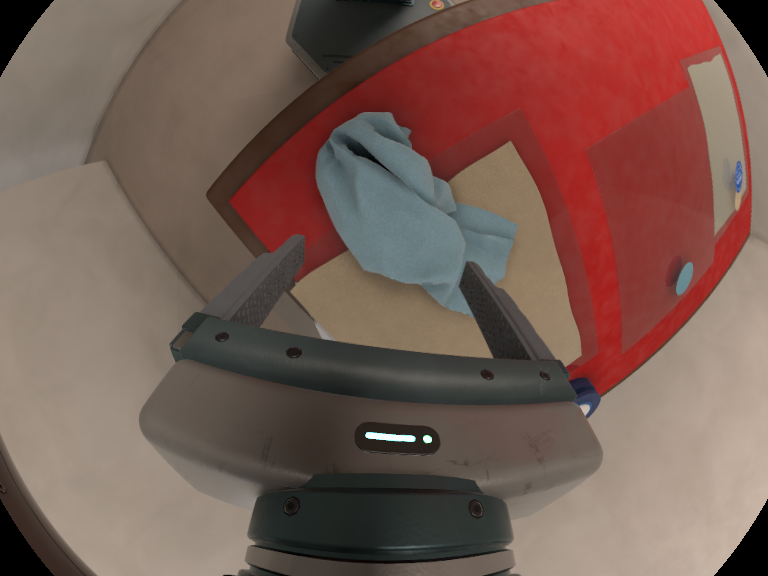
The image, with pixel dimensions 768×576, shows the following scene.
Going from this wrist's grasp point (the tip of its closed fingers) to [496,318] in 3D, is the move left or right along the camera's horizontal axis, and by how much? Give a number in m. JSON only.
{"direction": "right", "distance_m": 0.064}

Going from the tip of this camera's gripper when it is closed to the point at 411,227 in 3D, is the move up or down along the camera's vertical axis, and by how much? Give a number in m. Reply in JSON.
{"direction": "up", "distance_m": 0.056}

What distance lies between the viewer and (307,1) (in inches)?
18.58

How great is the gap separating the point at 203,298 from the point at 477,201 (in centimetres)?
153.0

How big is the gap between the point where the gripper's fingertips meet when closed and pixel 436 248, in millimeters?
156

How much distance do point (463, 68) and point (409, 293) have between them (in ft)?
1.20

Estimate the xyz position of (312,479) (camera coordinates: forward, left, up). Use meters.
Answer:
(0.040, 0.014, -0.037)

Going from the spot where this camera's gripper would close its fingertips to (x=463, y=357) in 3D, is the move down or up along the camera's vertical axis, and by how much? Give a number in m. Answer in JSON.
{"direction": "down", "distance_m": 0.044}

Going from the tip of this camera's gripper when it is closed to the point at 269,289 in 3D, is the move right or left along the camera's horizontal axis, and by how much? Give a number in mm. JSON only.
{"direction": "left", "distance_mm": 64}

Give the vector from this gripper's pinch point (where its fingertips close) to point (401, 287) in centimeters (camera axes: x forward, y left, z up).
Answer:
(21.8, -2.8, -2.0)

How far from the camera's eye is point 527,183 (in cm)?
34.1

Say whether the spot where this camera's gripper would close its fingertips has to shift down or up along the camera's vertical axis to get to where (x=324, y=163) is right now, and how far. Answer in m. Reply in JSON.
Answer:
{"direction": "up", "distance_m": 0.142}

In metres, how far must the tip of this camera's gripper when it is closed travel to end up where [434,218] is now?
0.14

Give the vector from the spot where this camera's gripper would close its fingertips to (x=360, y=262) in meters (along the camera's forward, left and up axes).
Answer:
(0.162, 0.034, 0.015)

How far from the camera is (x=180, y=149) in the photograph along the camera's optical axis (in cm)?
90.9

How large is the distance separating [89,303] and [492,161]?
1.50 m

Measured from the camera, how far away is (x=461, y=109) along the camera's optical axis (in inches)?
11.87

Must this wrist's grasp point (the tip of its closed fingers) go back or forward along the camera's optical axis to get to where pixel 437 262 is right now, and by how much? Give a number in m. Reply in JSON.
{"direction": "forward", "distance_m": 0.152}

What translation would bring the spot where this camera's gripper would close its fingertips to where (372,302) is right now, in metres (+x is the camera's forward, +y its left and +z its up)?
(0.232, 0.020, -0.045)

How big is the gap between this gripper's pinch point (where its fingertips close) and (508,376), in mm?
147
